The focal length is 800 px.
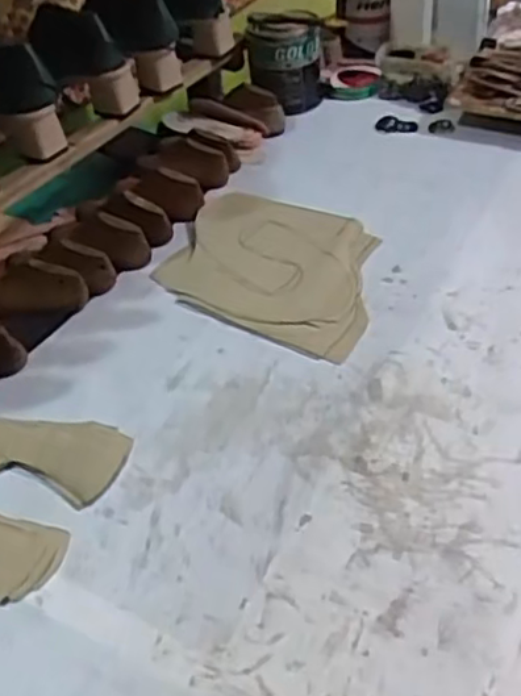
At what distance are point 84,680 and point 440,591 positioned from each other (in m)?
0.265

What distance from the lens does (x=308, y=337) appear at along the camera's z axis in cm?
83.1

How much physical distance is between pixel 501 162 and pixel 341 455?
0.527 metres

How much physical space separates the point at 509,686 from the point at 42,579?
0.358 meters

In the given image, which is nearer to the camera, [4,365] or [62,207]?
[4,365]

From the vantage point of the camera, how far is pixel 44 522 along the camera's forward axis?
2.289 feet

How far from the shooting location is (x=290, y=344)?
83.0 cm

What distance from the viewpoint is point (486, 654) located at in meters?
0.585

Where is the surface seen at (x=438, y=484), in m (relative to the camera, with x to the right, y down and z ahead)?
(0.152, 0.115, 0.688)

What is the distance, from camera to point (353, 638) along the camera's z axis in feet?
1.975

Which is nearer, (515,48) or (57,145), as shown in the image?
(57,145)

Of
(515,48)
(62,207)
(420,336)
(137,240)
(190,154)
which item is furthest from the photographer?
(62,207)

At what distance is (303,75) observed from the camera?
3.882ft

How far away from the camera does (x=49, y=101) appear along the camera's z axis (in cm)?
91.3

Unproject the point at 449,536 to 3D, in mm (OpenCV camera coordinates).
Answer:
(151, 149, 651)

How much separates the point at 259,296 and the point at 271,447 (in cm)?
20.3

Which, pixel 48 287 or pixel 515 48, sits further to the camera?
pixel 515 48

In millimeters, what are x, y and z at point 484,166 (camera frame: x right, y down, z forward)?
(298, -241, 1028)

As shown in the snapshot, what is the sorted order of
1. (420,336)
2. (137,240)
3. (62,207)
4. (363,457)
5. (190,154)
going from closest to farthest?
1. (363,457)
2. (420,336)
3. (137,240)
4. (190,154)
5. (62,207)

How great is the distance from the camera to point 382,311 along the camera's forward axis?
33.61 inches

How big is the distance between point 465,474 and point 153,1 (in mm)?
717

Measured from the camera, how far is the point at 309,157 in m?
1.107

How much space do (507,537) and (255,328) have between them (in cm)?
33.2
